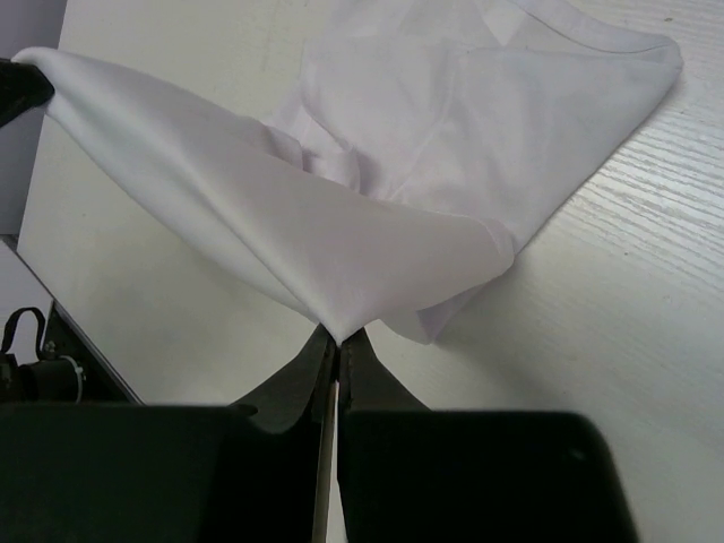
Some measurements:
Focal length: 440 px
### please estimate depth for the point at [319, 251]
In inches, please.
Around 6 inches.

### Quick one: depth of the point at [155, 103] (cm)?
The camera is 19 centimeters from the point at [155, 103].

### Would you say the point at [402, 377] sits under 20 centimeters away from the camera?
No.

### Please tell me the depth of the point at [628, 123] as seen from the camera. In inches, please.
Close to 10 inches.

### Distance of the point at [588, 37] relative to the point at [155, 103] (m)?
It's about 0.23 meters.

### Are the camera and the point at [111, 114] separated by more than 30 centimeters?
No.

